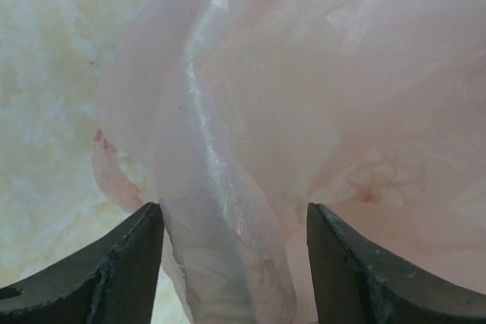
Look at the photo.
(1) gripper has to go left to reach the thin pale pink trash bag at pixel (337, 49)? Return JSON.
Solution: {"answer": false}
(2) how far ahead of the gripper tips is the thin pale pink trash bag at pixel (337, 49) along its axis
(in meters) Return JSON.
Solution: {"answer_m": 0.140}
